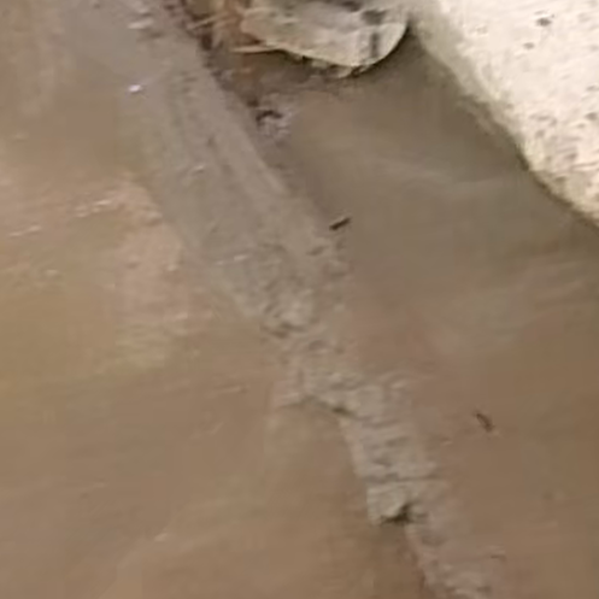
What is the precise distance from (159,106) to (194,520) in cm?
33.5

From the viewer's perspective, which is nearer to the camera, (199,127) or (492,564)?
(492,564)

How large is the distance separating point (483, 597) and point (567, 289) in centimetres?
25.3

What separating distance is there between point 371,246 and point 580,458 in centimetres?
21.2

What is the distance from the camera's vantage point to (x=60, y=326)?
2.189ft

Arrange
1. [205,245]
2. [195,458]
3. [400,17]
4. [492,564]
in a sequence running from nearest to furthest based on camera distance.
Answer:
[492,564], [195,458], [205,245], [400,17]

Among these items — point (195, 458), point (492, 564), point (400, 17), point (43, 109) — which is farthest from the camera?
point (400, 17)

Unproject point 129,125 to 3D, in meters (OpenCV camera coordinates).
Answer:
(-0.134, -0.136, 0.755)

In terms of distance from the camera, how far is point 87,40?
0.803 metres

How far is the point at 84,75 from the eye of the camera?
784 mm

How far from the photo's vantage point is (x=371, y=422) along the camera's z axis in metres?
0.621

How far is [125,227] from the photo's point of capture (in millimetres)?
706

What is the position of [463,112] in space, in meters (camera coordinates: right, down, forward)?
(0.139, -0.159, 0.847)

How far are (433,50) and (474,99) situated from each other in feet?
0.214

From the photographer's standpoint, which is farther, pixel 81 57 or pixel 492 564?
pixel 81 57

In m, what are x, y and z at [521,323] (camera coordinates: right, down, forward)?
(0.154, 0.017, 0.689)

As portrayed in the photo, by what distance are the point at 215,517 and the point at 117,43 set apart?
1.354 ft

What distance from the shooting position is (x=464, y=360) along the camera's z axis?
2.163ft

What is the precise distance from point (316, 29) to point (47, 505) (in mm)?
528

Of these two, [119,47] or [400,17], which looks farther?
[400,17]

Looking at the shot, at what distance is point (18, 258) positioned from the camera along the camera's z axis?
27.23 inches

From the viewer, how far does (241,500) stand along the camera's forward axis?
0.605 m

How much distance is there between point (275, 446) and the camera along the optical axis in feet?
2.060
